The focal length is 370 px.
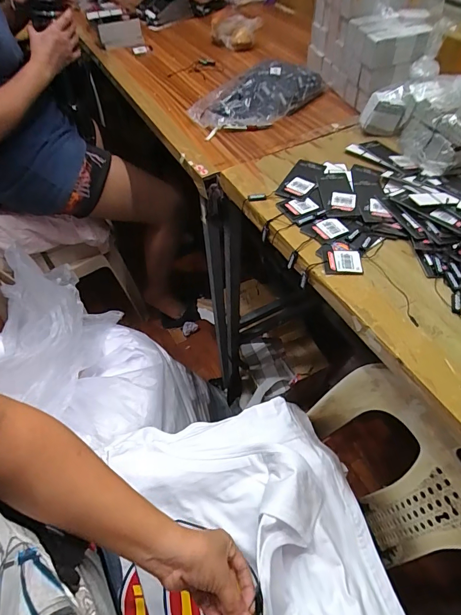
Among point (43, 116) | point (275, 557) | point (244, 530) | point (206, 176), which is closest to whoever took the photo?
point (275, 557)

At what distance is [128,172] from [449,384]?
3.048ft

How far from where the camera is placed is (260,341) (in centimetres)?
127.0

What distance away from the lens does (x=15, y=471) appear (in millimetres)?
290

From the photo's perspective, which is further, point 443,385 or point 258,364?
point 258,364

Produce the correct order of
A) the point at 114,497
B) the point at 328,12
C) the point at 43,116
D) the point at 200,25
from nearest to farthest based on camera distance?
the point at 114,497 < the point at 328,12 < the point at 43,116 < the point at 200,25

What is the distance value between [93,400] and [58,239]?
509 mm

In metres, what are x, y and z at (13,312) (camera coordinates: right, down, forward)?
(-0.543, 0.012, 0.934)

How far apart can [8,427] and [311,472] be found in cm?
41.0

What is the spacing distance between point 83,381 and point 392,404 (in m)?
0.647

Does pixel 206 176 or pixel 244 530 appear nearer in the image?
pixel 244 530

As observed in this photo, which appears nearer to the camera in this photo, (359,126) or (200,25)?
(359,126)

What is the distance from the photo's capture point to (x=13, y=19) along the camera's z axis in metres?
0.907

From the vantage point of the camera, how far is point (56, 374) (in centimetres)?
80.8

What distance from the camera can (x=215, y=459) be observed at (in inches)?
22.25

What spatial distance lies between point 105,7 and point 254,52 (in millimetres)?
495

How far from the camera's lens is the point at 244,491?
0.545 m

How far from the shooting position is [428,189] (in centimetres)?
55.2

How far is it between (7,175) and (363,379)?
882mm

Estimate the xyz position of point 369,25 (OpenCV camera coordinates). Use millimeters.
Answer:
(244, -496, 658)

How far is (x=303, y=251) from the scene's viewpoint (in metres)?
0.511

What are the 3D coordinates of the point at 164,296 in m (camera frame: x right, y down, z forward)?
(-0.246, -0.042, 1.402)

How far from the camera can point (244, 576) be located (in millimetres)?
382
